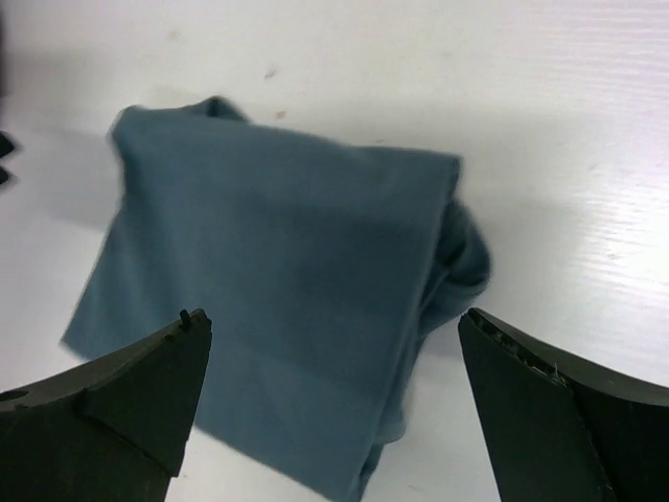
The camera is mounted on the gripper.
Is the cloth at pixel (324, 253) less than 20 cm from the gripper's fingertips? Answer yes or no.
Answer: Yes
